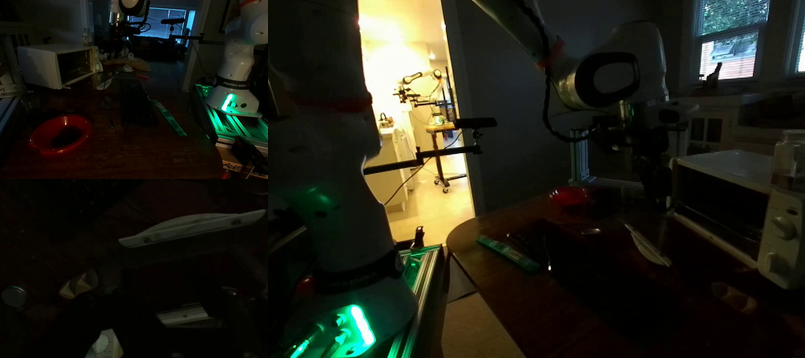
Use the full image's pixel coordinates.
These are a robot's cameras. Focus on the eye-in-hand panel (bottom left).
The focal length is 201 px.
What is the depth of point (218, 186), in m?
0.28
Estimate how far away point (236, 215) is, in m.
0.27
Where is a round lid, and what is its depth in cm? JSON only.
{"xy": [14, 297], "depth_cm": 36.1}
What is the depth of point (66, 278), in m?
0.35
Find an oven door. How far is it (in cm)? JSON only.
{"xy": [191, 228], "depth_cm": 29.2}
